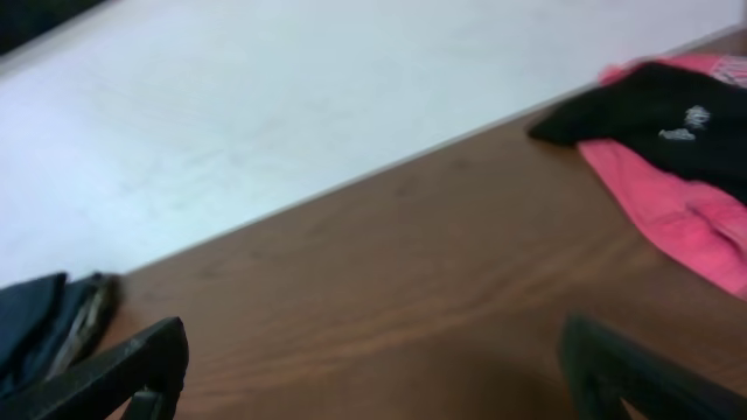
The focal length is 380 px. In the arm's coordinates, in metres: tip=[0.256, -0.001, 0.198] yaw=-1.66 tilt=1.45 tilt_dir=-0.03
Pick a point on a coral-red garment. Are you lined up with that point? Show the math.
Coral-red garment: at (689, 216)
Going straight down, the gripper lands: below the picture
Gap right in the picture ≈ 0.204 m
Gap up in the picture ≈ 0.201 m
Picture right, in the arm's axes = (cos(yaw), sin(yaw)) = (cos(-1.66), sin(-1.66)) = (-0.089, -0.996)
Picture up, in the arm's axes = (-sin(yaw), cos(yaw)) = (0.996, -0.089)
Move = gap right * picture right + gap up * picture up = 0.204 * (-0.089, -0.996) + 0.201 * (0.996, -0.089) = (0.182, -0.221) m
New position = tip + move = (0.256, -0.001) + (0.182, -0.221) = (0.438, -0.222) m
Distance to move = sqrt(0.182^2 + (-0.221)^2) = 0.286 m
Lined up (within 0.02 m)? 0.286 >= 0.02, so no
